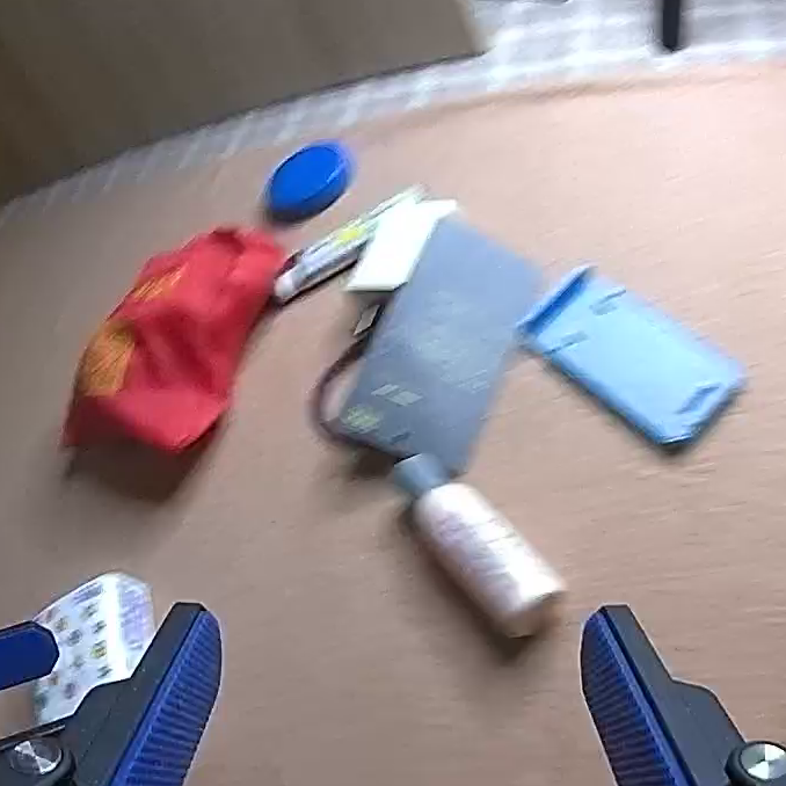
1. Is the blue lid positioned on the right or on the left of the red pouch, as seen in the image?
Right.
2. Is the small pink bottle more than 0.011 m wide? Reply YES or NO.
YES.
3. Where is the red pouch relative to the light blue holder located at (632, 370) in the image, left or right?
Left.
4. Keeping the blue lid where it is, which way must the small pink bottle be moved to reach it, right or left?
Left.
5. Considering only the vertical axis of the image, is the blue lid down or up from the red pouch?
Up.
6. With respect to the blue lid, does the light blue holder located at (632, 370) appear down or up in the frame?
Down.
